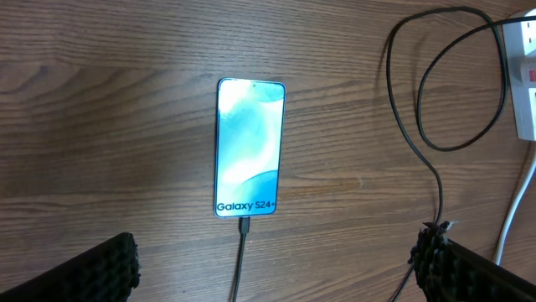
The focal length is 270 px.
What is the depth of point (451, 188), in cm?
44.2
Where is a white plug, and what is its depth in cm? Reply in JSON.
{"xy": [520, 32], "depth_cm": 38.2}
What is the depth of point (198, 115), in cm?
29.4
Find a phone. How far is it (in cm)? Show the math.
Position in the image: (249, 99)
Edge pixels: (245, 215), (252, 80)
Size in pixels = √((252 - 245)² + (215 - 80)²) = 135 px
Actual size ≈ 15.6 cm
Distance from the camera = focal length × actual size / size in pixels = 270 × 15.6 / 135 = 31.2 cm
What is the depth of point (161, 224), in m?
0.305
